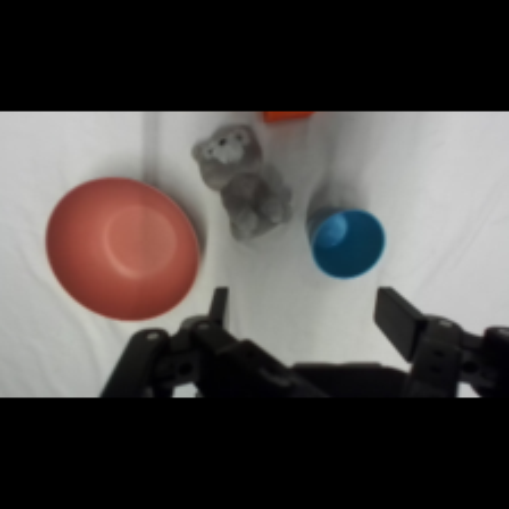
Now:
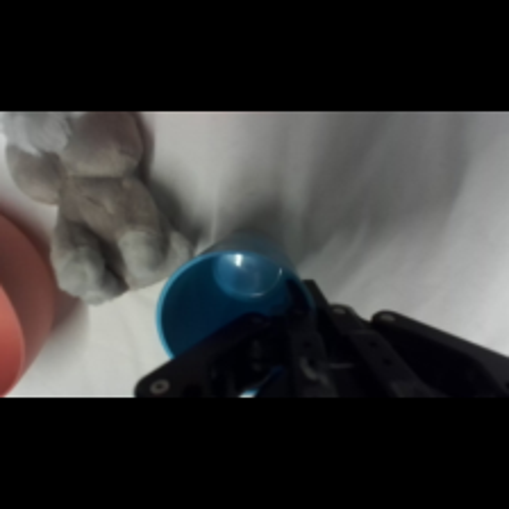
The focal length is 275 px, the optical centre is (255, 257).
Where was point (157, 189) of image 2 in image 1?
[260, 182]
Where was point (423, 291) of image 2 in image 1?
[401, 234]
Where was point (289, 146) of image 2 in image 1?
[332, 159]
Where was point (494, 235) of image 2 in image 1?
[432, 201]
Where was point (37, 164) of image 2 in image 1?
[224, 168]
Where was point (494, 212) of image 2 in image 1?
[431, 190]
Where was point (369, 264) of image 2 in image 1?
hidden
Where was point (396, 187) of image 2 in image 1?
[385, 178]
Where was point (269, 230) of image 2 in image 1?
[320, 203]
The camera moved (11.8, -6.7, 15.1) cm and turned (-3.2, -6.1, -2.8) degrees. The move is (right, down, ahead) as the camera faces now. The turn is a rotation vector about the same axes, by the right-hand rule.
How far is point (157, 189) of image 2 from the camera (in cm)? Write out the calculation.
Match in image 1: (260, 182)
Lens distortion: small
Corrected for the turn = (260, 182) rotated by (3.2, 6.1, 2.8) degrees = (294, 166)
Parallax in x = 294 − 157 = 137 px
Pixels from centre = 294 − 255 = 39 px
Depth = (focal length × move right − pixels from centre × move ahead) ÷ parallax = (275 × 11.8 − 39 × 15.1) ÷ 137 = (3245 − 588.9) ÷ 137 = 2656.1 ÷ 137 = 19.4 cm
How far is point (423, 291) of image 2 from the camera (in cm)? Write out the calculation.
Match in image 1: (401, 234)
Lens distortion: small
Corrected for the turn = (401, 234) rotated by (3.2, 6.1, 2.8) degrees = (443, 225)
Parallax in y = 225 − 291 = -66 px
Pixels from centre = 225 − 257 = -32 px
Depth = (focal length × move down − pixels from centre × move ahead) ÷ parallax = (275 × (-6.7) − (-32) × 15.1) ÷ (-66) = (-1842.5 − (-483.2)) ÷ (-66) = -1359.3 ÷ (-66) = 20.6 cm
